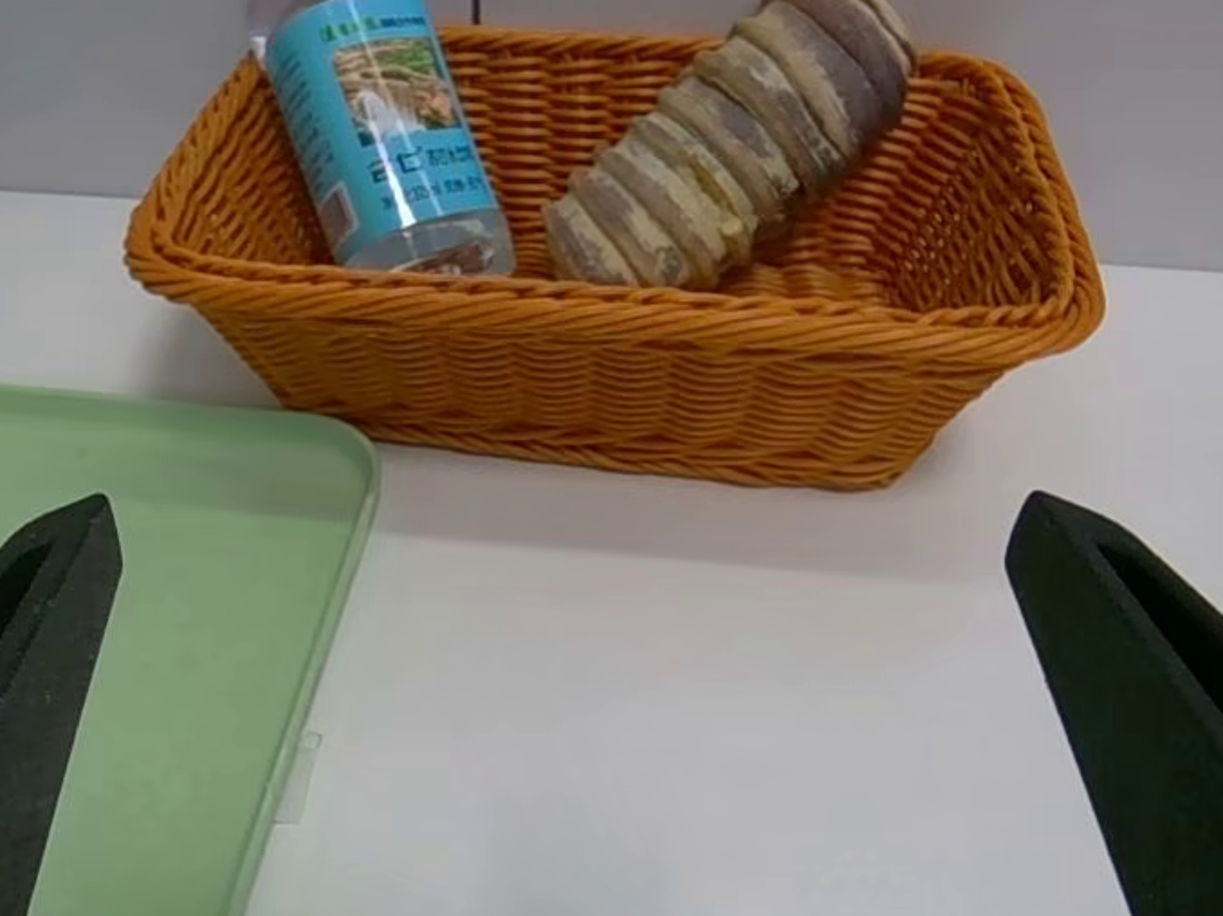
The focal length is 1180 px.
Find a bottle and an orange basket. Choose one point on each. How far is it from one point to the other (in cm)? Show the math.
Bottle: at (341, 27), depth ≈ 40.2 cm
Orange basket: at (789, 379), depth ≈ 34.9 cm
Difference across the image ≈ 19.0 cm
Depth difference = 40.2 - 34.9 = 5.3 cm
Total distance = √(difference across the image² + depth difference²) = √(19.0² + 5.3²) = 19.7 cm
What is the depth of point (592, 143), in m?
0.474
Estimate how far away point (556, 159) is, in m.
0.481
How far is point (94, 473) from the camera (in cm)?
42.1
